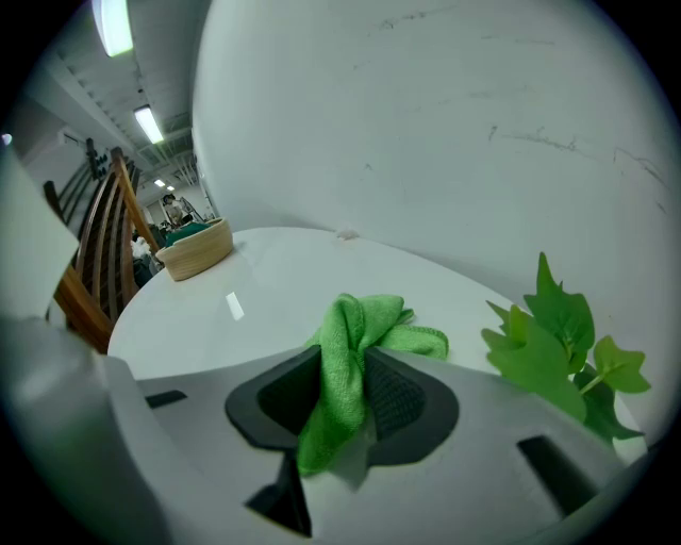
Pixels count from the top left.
### How far away does the green cloth at <350, 357> sit from the point where this was shot (cm)? Roughly is fine.
10 cm

### camera distance: pixel <248, 332> less than pixel <356, 401>?
no

### How far apart are the green cloth at <350, 357> and pixel <356, 401> in real space, point to point (cm)? Roughly is fine.
3 cm

### Estimate how far pixel <291, 326> lies from pixel <244, 366> in the physical scene. (Unit: cm) Roughly is fine.
10 cm

